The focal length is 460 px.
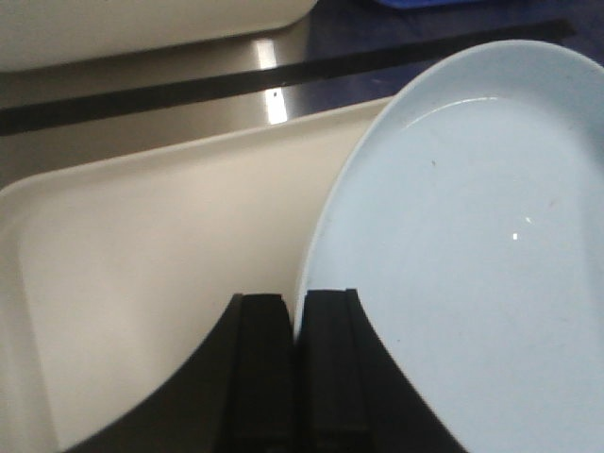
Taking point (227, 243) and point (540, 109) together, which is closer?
point (540, 109)

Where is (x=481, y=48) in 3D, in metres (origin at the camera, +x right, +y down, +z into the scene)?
(0.058, -0.048, 0.143)

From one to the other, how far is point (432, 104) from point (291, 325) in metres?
0.091

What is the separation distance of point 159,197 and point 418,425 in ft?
0.600

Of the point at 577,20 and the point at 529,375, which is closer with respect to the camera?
the point at 529,375

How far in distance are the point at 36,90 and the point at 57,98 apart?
0.038ft

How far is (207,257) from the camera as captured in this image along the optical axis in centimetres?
21.9

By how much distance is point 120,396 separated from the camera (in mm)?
188

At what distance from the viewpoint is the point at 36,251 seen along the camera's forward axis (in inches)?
8.08

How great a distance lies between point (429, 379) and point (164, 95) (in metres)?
0.195

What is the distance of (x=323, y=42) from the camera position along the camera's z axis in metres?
0.298

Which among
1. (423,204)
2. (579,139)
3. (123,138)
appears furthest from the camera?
(123,138)

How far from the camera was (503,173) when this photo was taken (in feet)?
0.539

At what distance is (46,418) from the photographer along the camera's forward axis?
0.590ft

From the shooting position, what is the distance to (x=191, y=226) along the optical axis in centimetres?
22.5

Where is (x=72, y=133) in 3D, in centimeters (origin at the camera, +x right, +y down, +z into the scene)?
(-11.1, -3.6, 23.6)

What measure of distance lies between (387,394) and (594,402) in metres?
0.138

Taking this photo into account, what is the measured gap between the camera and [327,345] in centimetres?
9.1

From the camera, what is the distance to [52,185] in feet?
0.705

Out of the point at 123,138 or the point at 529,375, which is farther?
the point at 123,138

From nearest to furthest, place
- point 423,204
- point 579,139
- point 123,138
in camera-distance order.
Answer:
point 423,204 → point 579,139 → point 123,138

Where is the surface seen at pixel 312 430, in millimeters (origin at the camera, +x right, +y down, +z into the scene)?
(3, 34, 70)

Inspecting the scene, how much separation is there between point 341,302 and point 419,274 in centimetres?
5.1
